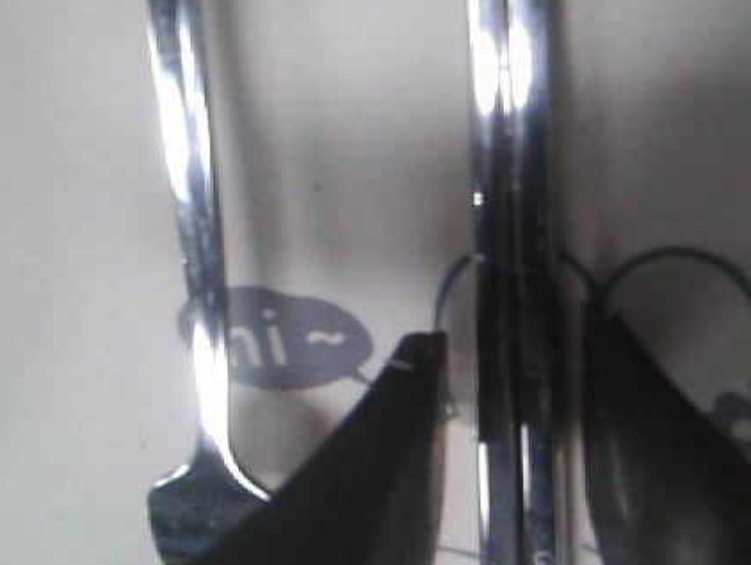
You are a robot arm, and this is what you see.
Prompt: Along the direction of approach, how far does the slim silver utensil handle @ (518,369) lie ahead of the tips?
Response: 12 mm forward.

